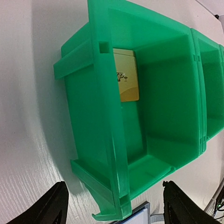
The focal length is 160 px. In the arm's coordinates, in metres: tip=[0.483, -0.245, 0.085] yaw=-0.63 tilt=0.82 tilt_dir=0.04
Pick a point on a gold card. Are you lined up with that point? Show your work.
Gold card: pixel (125, 74)
Where the gripper would land if lowered straight down: (114, 191)
Offset right in the image ~ 0.061 m
Offset up in the image ~ 0.094 m
Image right, in the arm's axes = (cos(yaw), sin(yaw)) = (cos(-0.63), sin(-0.63)) = (0.808, -0.589)
Image up, in the arm's axes = (-sin(yaw), cos(yaw)) = (0.589, 0.808)
Move = offset right * image right + offset up * image up = 0.061 * (0.808, -0.589) + 0.094 * (0.589, 0.808) = (0.105, 0.040) m
Target = tip + move = (0.483, -0.245) + (0.105, 0.040) = (0.588, -0.205) m
Distance to move = sqrt(0.105**2 + 0.040**2) = 0.112 m
Lined up (within 0.02 m)? 0.112 >= 0.02, so no
